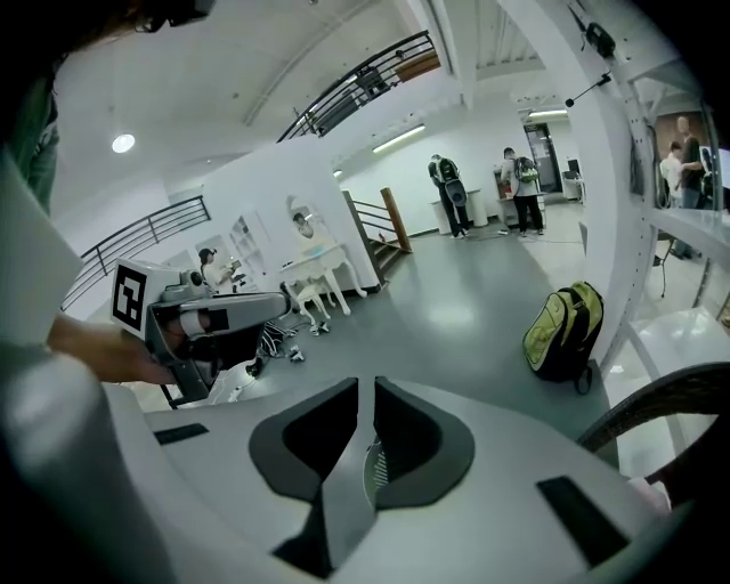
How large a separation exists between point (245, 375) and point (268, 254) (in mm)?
1895

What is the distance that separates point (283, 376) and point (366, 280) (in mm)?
1430

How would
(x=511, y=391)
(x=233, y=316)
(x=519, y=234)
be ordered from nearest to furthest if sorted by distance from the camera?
(x=233, y=316)
(x=511, y=391)
(x=519, y=234)

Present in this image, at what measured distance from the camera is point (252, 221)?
243.6cm

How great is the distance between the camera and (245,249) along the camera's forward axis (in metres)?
2.756

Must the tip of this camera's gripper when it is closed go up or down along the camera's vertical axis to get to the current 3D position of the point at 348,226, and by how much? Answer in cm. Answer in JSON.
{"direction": "up", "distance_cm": 85.2}

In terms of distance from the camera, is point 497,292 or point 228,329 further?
point 497,292

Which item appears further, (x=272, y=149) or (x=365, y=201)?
(x=365, y=201)

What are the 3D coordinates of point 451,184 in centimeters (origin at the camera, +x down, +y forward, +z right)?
(-183.7, 238.6, 140.1)

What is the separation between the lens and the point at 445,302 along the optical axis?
1471mm

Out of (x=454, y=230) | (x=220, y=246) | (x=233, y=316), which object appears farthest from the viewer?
(x=220, y=246)

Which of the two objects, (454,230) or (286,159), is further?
(454,230)

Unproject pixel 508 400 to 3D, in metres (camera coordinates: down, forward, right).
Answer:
(0.491, 0.590, 0.660)

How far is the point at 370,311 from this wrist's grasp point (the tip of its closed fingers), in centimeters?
174.6

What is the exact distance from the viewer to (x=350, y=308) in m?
2.075

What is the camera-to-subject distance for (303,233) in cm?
218.7

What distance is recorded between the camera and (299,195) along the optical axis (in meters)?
1.909

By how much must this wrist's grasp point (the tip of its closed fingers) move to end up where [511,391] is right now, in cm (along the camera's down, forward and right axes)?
(41.1, 51.1, 70.6)

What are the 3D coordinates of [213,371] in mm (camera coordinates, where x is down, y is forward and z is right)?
(96, 165, -193)

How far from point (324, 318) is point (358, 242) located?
3.332 ft

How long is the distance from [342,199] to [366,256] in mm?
712

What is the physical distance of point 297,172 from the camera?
1.763 metres

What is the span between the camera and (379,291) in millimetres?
2200

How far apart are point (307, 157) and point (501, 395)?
266.4 cm

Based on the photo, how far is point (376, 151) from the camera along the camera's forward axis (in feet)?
10.152

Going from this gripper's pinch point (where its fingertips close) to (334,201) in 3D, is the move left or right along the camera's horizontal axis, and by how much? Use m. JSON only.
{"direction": "left", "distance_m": 0.350}

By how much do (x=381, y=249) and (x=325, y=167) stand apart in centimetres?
180.1
